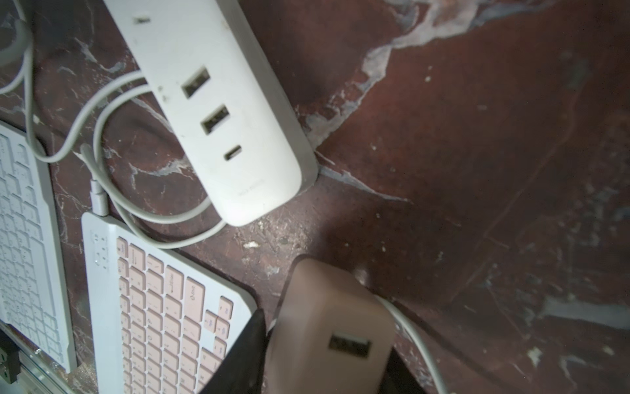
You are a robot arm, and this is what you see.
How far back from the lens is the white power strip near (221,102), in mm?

It's 79 mm away.

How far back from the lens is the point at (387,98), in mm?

It's 86 mm away.

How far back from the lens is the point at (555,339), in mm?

It's 87 mm away.

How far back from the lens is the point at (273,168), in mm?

It's 80 mm away.

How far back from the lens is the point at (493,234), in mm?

It's 85 mm away.

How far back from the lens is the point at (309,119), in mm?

It's 98 mm away.

